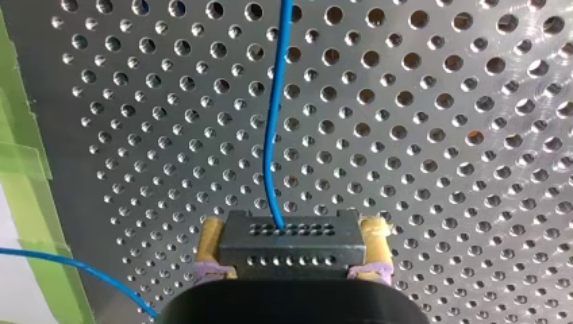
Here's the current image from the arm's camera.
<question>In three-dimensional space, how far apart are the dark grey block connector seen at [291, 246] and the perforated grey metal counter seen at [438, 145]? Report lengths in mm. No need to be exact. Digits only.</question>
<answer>146</answer>
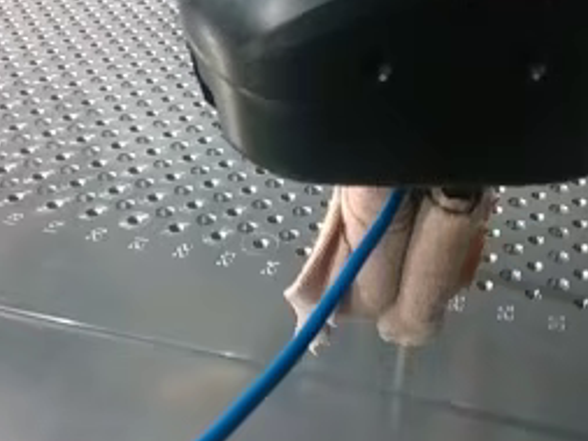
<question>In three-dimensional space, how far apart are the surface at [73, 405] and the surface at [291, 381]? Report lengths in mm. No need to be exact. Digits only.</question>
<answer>73</answer>
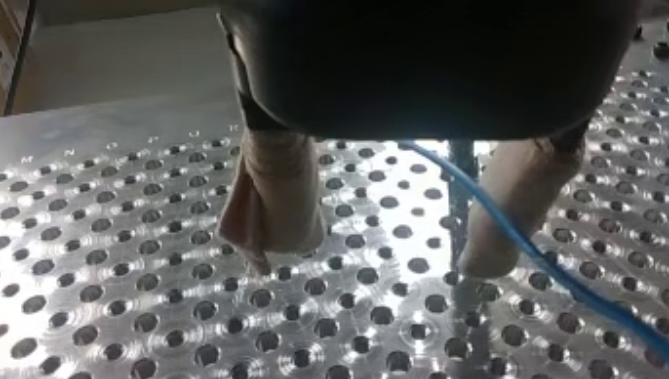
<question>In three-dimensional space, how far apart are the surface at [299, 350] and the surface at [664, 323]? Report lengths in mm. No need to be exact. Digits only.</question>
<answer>122</answer>
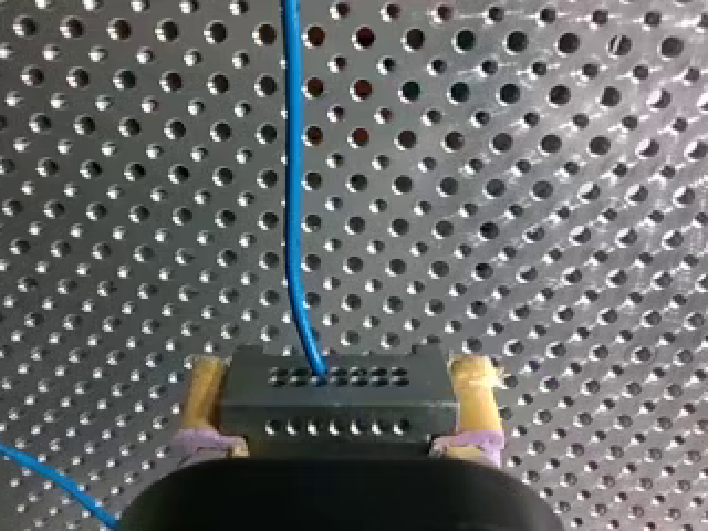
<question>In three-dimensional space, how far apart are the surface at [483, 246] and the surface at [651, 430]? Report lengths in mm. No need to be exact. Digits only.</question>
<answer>136</answer>
